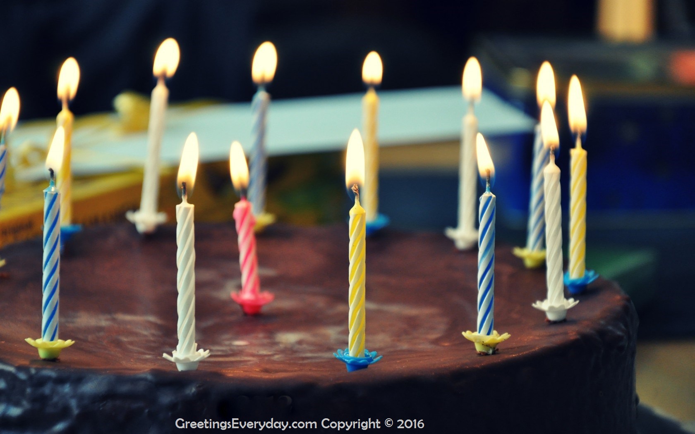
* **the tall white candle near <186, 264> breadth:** 6 millimeters
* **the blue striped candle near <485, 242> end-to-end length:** 62 millimeters
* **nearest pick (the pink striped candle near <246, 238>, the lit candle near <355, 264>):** the lit candle
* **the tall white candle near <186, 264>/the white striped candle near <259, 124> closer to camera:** the tall white candle
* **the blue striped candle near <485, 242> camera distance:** 433 millimeters
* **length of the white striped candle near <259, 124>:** 75 millimeters
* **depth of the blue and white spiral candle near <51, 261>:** 431 millimeters
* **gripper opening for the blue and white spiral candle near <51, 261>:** 5 millimeters
